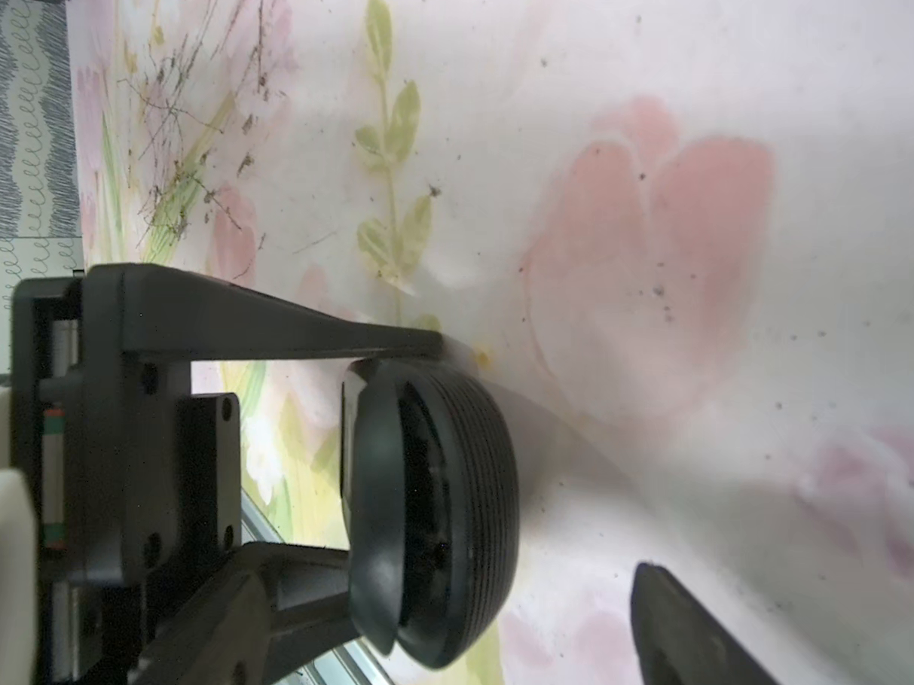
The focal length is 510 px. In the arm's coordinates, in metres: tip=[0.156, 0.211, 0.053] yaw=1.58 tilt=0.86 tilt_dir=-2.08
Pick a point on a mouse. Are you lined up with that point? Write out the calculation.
Mouse: pixel (456, 496)
Spot straight below the gripper: (505, 564)
Gap right in the picture ≈ -0.004 m
Gap up in the picture ≈ 0.015 m
Picture right, in the arm's axes = (cos(yaw), sin(yaw)) = (cos(1.58), sin(1.58)) = (-0.009, 1.000)
Picture up, in the arm's axes = (-sin(yaw), cos(yaw)) = (-1.000, -0.009)
Move = gap right · picture right + gap up · picture up = -0.004 · (-0.009, 1.000) + 0.015 · (-1.000, -0.009) = (-0.015, -0.004) m
Target = tip + move = (0.156, 0.211) + (-0.015, -0.004) = (0.141, 0.207) m
Distance to move = √((-0.015)² + (-0.004)²) = 0.016 m
Lined up (within 0.02 m)? 0.016 < 0.02, so yes
